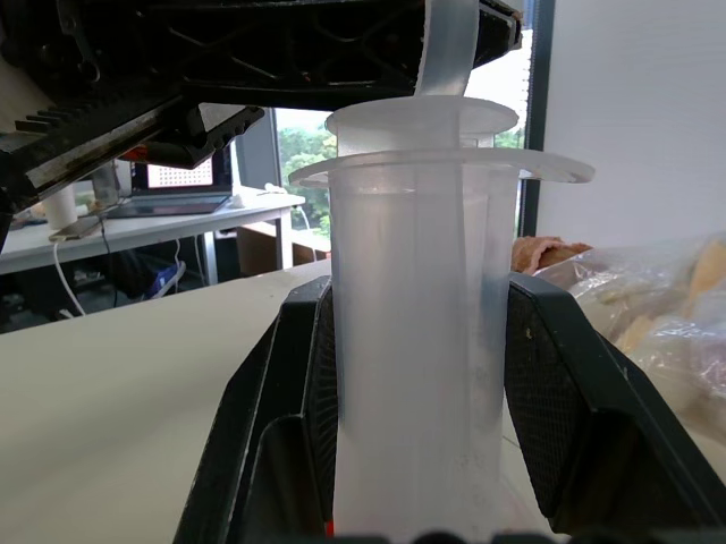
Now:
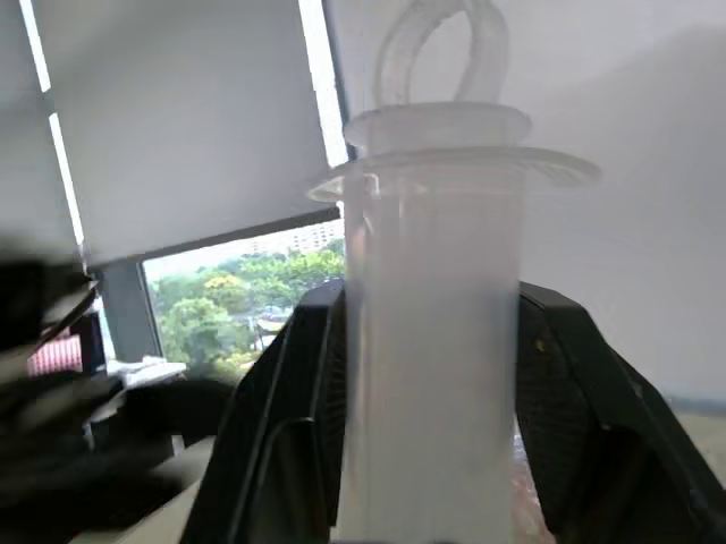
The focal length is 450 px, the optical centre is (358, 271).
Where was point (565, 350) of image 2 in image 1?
on the gripper
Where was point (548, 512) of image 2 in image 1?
on the gripper
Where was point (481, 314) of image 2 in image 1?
moved
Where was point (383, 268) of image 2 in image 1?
moved
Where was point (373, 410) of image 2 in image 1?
moved
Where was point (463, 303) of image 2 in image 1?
moved
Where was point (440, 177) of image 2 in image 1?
moved
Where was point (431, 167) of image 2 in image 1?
moved
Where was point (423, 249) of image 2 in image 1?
moved
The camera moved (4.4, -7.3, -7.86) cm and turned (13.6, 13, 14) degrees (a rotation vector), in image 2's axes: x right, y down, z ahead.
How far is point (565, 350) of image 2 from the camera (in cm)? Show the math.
Same point in image 1: it moves with the camera, so can't triangulate
Depth ≈ 6.6 cm
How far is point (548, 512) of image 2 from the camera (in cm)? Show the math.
Same point in image 1: it moves with the camera, so can't triangulate
Depth ≈ 7.0 cm
